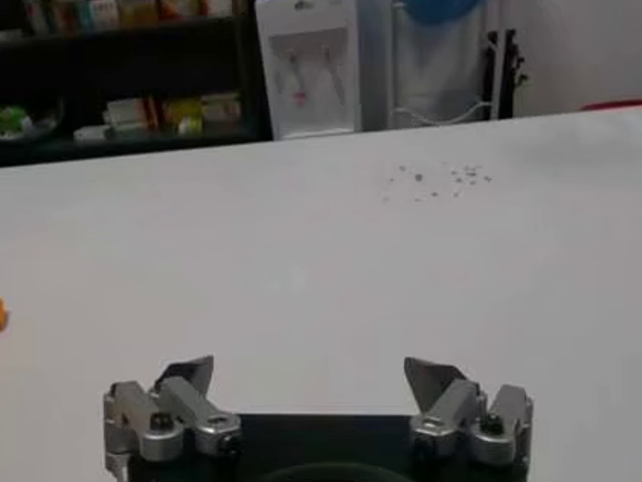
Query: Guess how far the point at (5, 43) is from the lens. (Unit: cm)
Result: 166.7
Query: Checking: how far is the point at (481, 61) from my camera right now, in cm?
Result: 186.9
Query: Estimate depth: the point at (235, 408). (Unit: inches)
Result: 12.0
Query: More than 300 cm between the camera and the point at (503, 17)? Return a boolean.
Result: false
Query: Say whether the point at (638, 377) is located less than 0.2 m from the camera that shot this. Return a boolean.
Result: false
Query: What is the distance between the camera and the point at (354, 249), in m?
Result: 0.446
